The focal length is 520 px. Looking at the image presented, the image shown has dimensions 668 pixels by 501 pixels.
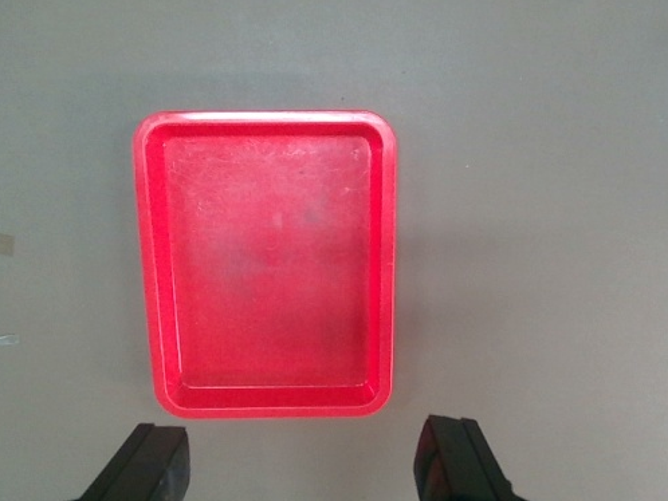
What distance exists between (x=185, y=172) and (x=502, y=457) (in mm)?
499

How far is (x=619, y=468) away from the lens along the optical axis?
0.625 meters

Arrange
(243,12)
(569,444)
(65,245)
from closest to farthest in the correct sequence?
1. (243,12)
2. (65,245)
3. (569,444)

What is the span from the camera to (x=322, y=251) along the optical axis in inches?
22.47

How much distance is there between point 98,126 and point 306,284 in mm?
275

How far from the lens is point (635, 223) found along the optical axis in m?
0.568

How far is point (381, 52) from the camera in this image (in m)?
0.535

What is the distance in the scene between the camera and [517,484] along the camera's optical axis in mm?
630

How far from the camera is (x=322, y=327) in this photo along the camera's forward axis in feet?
1.924

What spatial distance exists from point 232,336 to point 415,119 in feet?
1.022

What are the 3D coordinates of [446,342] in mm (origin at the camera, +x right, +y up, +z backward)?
(129, -106, -593)

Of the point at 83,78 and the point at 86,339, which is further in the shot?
the point at 86,339

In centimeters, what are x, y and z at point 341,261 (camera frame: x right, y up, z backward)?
(0.8, -1.3, -57.3)

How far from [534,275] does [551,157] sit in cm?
13.0

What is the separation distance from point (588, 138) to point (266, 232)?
0.359m

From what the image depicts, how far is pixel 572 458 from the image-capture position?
0.622m

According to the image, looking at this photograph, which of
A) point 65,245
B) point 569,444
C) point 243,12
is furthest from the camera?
point 569,444

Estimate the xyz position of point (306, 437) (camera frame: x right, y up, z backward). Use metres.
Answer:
(-0.033, -0.224, -0.614)

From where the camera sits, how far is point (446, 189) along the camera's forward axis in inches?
22.07

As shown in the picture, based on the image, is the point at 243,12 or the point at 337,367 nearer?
the point at 243,12

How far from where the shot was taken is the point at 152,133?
0.520 metres

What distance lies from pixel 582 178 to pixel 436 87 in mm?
187

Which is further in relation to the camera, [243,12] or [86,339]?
[86,339]
